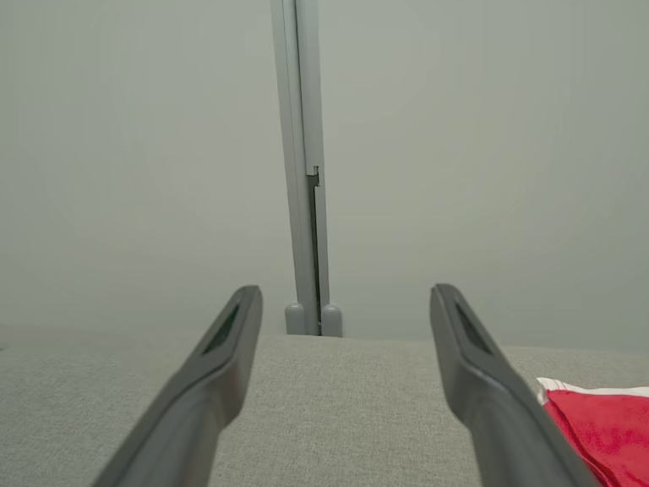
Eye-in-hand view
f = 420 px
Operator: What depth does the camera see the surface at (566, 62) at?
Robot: 57.8 cm
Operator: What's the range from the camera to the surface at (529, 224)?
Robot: 65.6 cm
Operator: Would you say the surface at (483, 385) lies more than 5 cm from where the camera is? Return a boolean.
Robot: True
